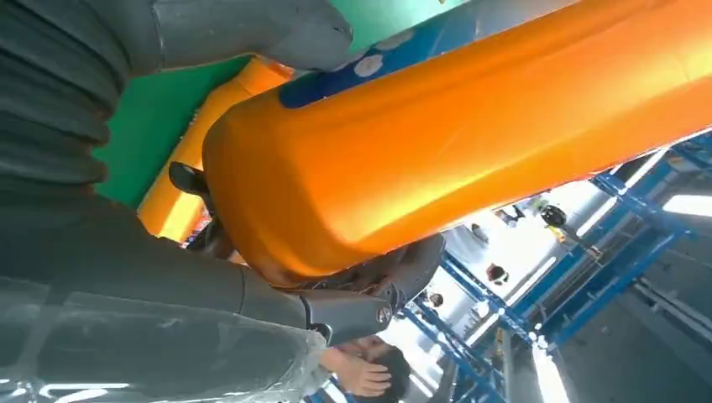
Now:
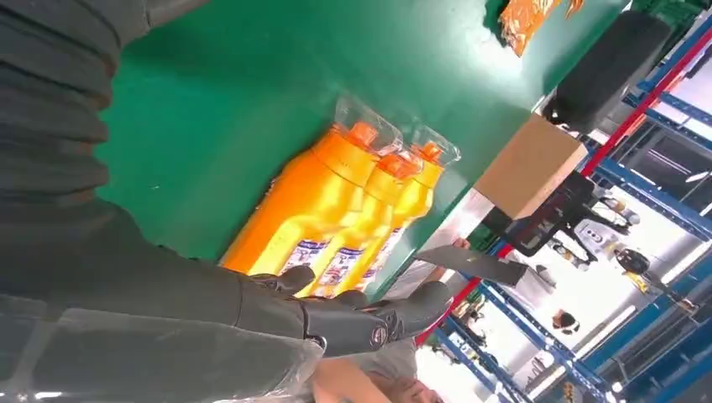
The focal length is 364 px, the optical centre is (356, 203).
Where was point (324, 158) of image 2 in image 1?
[248, 88]
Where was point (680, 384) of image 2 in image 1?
[585, 316]
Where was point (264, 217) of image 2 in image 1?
[189, 148]
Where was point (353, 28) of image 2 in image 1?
out of view
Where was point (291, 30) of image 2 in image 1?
out of view
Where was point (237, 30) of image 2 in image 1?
out of view
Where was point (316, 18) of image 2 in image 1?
out of view
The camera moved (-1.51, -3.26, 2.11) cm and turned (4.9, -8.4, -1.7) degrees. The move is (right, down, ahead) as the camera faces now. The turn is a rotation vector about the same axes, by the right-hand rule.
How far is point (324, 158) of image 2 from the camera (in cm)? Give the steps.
Same point in image 1: (248, 88)
Lens distortion: small
With the camera's turn undone = (248, 88) rotated by (-4.9, 8.4, 1.7) degrees = (309, 122)
Parallax in y = 122 − 158 = -36 px
Pixels from centre = 122 − 203 = -81 px
Depth = (focal length × move down − pixels from centre × move ahead) / parallax = (364 × (-3.26) − (-81) × 2.11) / (-36) = (-1186.64 − (-170.91)) / (-36) = -1015.73 / (-36) = 28.2 cm
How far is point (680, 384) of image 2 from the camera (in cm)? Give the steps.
Same point in image 1: (585, 316)
Lens distortion: small
With the camera's turn undone = (585, 316) rotated by (-4.9, 8.4, 1.7) degrees = (673, 376)
Parallax in y = 376 − 384 = -8 px, too small to triangulate
Depth by eye ≈ 199.3 cm
